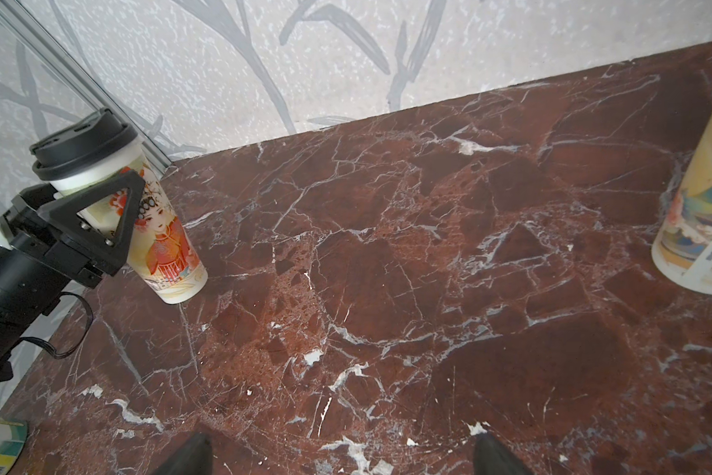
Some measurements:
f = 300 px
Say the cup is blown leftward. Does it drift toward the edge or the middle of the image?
the edge

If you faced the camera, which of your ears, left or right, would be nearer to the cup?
right

